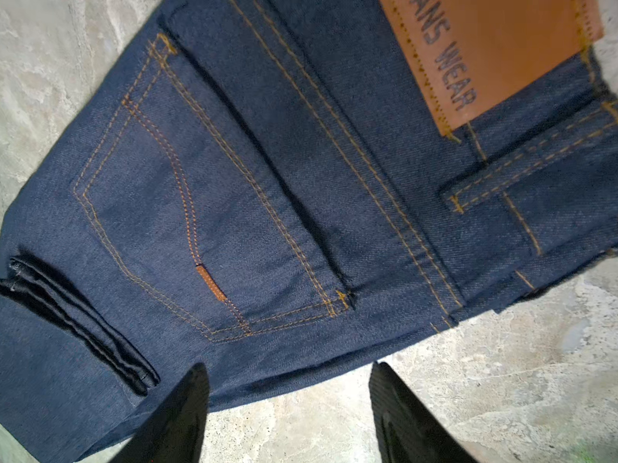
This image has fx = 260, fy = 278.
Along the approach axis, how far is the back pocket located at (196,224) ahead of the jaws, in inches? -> Something like 3.7 in.
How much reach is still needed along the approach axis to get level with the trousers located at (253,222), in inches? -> 3.2 in from the fingertips.
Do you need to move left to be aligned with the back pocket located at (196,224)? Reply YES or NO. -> YES
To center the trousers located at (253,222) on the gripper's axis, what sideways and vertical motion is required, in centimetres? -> It's 1.8 cm left and 2.1 cm up.
